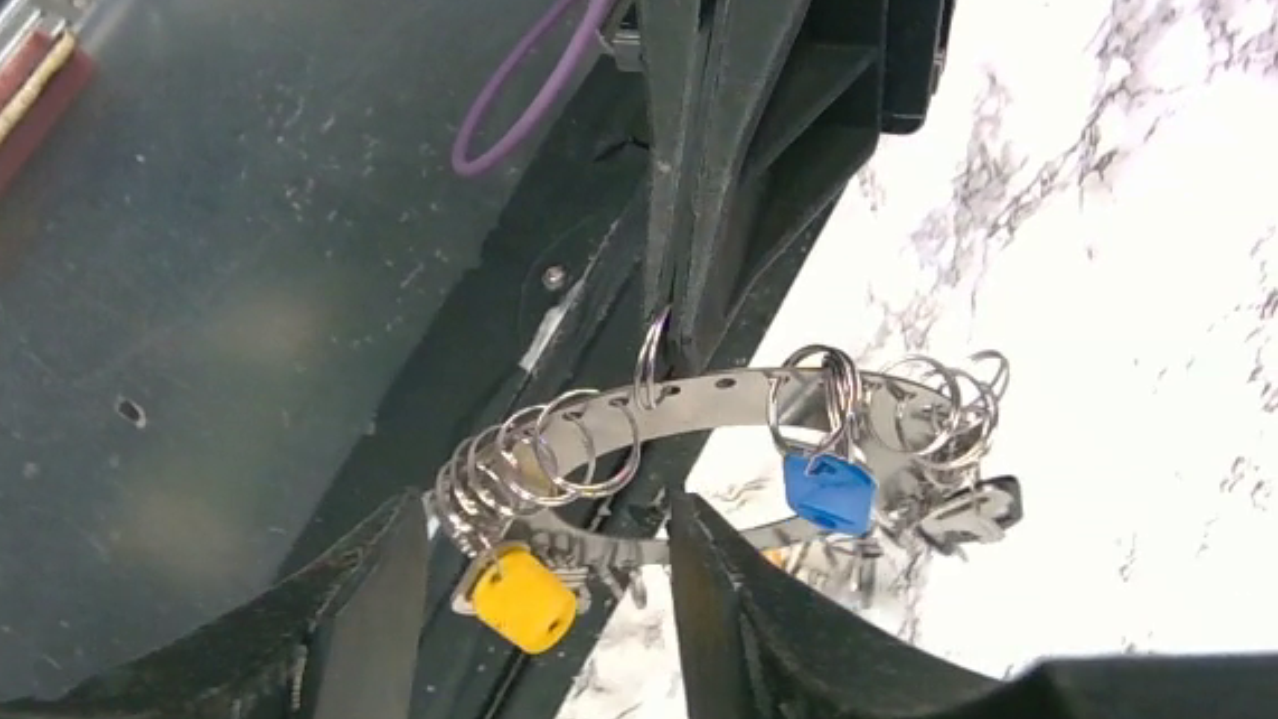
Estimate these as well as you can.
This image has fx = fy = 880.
Seen from the camera, the blue key at (831, 493) lies at a depth of seven inches.
